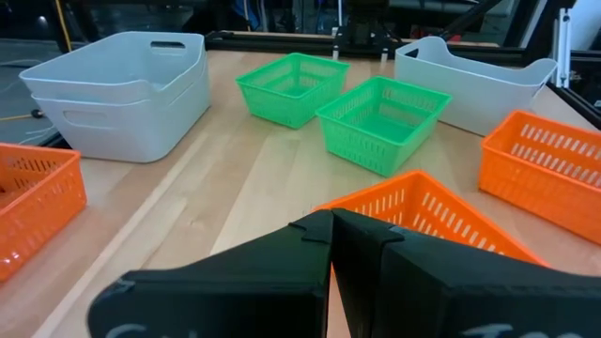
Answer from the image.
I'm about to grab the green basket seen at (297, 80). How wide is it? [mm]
174 millimeters.
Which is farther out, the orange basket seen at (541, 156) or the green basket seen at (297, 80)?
The green basket.
